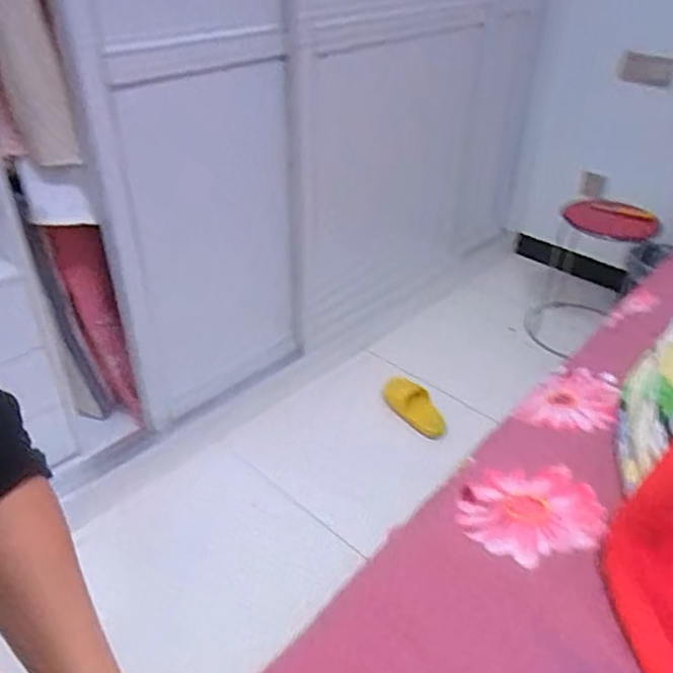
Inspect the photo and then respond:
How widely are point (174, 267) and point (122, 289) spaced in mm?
346

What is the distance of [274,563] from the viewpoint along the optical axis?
1.427 meters

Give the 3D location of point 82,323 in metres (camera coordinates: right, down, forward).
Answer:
(-0.589, -0.029, 1.429)

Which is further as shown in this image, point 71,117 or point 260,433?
point 260,433

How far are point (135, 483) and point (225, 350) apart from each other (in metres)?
0.433

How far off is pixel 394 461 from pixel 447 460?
14.3 cm

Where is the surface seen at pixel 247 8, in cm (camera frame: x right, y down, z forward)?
(-17.8, -65.9, 123.7)

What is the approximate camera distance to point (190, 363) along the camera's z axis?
167.9 cm

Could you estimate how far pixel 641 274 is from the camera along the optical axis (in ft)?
7.055

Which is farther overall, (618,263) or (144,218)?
(618,263)

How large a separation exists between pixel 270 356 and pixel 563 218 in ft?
3.398

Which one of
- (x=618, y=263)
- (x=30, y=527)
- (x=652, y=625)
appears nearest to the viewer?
(x=30, y=527)

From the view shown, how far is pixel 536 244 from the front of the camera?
7.660 ft

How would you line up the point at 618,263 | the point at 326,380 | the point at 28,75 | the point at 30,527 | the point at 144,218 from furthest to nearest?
the point at 618,263 → the point at 326,380 → the point at 144,218 → the point at 28,75 → the point at 30,527

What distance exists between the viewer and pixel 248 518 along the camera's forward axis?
58.36 inches

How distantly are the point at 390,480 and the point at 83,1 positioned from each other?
127.1cm

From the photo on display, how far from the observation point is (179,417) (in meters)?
1.622

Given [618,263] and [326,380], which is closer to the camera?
[326,380]

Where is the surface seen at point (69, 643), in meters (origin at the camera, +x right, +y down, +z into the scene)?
(-0.168, 0.193, 0.387)

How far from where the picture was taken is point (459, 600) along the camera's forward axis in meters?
0.712

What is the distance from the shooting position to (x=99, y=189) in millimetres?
1176

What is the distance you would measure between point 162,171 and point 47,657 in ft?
4.383

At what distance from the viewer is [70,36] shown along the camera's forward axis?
1038 millimetres
